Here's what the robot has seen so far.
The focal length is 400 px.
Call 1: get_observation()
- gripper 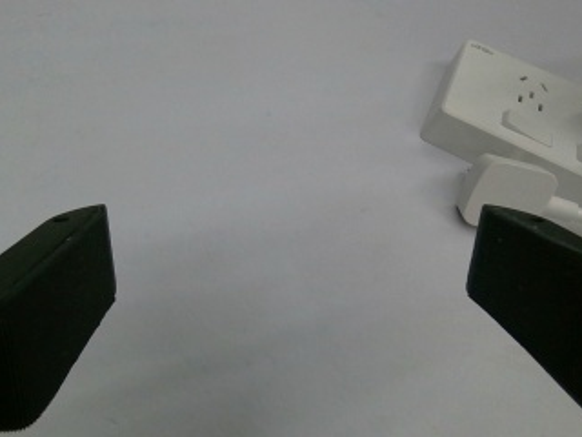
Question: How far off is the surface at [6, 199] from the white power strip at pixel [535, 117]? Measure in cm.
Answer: ~28.5 cm

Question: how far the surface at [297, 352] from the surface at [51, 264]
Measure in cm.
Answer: ~11.5 cm

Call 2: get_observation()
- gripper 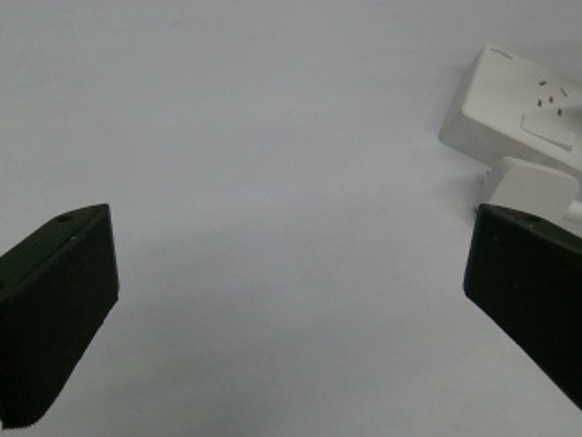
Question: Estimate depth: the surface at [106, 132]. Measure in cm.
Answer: ~19.7 cm

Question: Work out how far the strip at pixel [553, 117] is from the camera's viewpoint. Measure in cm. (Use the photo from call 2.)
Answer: ~24.2 cm

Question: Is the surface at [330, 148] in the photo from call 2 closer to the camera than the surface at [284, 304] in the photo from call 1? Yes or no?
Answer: no

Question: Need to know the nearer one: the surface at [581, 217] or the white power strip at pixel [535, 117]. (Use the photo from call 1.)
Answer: the surface at [581, 217]

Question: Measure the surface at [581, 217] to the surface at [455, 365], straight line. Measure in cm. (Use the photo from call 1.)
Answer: ~10.2 cm

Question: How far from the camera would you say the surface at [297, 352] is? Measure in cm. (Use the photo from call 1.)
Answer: ~16.3 cm

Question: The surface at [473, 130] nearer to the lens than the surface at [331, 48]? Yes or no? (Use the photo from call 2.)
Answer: yes

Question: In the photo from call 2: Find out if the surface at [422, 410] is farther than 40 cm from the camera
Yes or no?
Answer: no

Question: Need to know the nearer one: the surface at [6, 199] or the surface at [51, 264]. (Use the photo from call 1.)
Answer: the surface at [51, 264]

